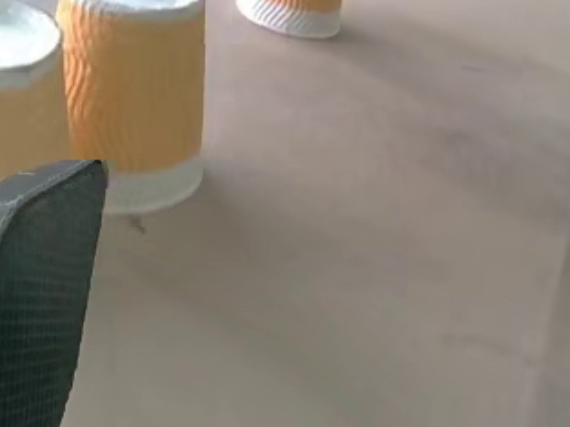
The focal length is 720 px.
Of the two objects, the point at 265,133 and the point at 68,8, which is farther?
the point at 265,133

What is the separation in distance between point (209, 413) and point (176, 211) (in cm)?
9.8

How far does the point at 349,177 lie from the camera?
34.6 cm

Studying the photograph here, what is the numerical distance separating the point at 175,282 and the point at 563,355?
0.497 ft

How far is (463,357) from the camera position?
269 mm

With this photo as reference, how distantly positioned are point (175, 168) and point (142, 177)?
1.4 centimetres

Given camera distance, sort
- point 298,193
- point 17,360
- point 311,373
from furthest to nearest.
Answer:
point 298,193 → point 311,373 → point 17,360

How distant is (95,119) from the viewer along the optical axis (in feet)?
0.878

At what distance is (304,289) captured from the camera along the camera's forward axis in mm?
277

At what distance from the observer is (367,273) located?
29.3 centimetres

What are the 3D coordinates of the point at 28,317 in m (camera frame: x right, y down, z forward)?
(-0.026, 0.011, 0.075)

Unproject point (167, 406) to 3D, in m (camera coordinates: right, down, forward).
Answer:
(-0.035, 0.057, 0.221)

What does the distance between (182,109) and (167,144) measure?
0.048 feet

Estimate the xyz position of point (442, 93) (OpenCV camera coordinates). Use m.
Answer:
(0.098, -0.075, 0.442)

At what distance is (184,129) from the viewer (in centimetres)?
28.1

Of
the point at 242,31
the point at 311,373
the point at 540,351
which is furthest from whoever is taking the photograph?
the point at 242,31

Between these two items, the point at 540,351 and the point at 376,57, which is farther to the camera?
the point at 376,57

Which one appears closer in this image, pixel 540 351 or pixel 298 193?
pixel 540 351

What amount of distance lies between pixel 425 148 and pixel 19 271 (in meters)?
0.330

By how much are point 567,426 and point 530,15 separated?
0.443 m

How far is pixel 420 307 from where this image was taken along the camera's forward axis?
0.935 ft

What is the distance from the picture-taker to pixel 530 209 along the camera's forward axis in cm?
35.7

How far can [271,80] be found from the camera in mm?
406
